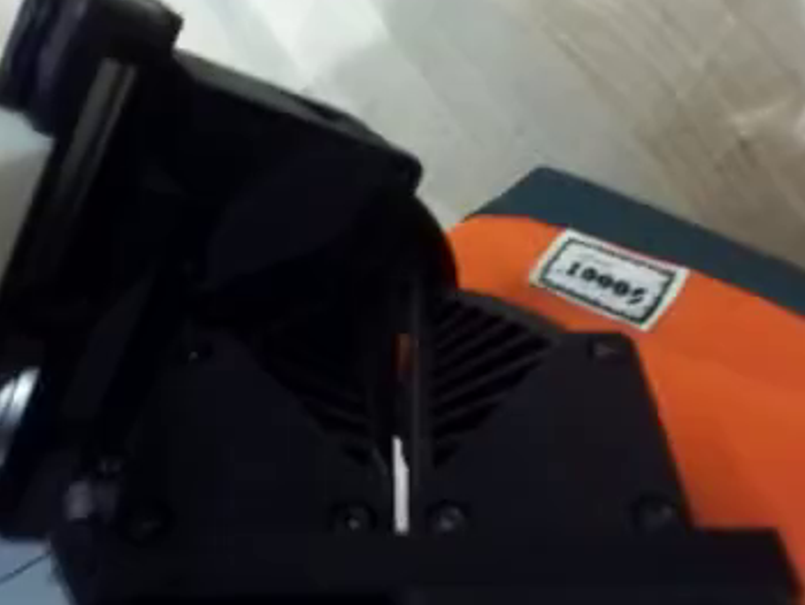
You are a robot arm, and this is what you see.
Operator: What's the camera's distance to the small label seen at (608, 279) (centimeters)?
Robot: About 21.8 centimeters
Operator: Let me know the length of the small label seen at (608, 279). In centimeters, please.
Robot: About 3.5 centimeters
